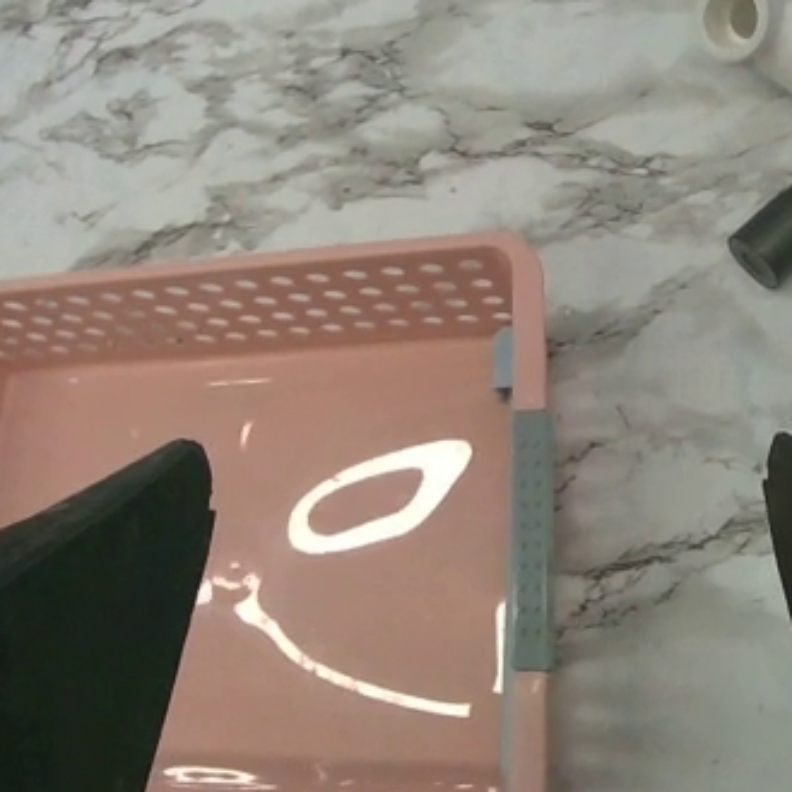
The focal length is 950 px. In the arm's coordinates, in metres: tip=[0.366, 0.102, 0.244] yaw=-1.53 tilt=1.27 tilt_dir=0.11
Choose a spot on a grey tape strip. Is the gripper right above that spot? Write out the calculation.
Grey tape strip: pixel (530, 641)
Going straight down, the gripper lands at: (651, 614)
Offset right in the image ~ -0.028 m
Offset up in the image ~ -0.016 m
Image right, in the arm's axes = (cos(yaw), sin(yaw)) = (cos(-1.53), sin(-1.53)) = (0.041, -0.999)
Image up, in the arm's axes = (-sin(yaw), cos(yaw)) = (0.999, 0.041)
Move = offset right * image right + offset up * image up = -0.028 * (0.041, -0.999) + (-0.016) * (0.999, 0.041) = (-0.017, 0.027) m
New position = tip + move = (0.366, 0.102) + (-0.017, 0.027) = (0.349, 0.129) m
Length of the move = sqrt((-0.017)**2 + 0.027**2) = 0.032 m
Lined up (within 0.02 m)? 0.032 >= 0.02, so no
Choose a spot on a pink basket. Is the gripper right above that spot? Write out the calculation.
Pink basket: pixel (355, 745)
Going straight down, the gripper lands at: (651, 614)
Offset right in the image ~ -0.117 m
Offset up in the image ~ -0.045 m
Image right, in the arm's axes = (cos(yaw), sin(yaw)) = (cos(-1.53), sin(-1.53)) = (0.041, -0.999)
Image up, in the arm's axes = (-sin(yaw), cos(yaw)) = (0.999, 0.041)
Move = offset right * image right + offset up * image up = -0.117 * (0.041, -0.999) + (-0.045) * (0.999, 0.041) = (-0.050, 0.115) m
New position = tip + move = (0.366, 0.102) + (-0.050, 0.115) = (0.316, 0.217) m
Length of the move = sqrt((-0.050)**2 + 0.115**2) = 0.125 m
Lined up (within 0.02 m)? 0.125 >= 0.02, so no
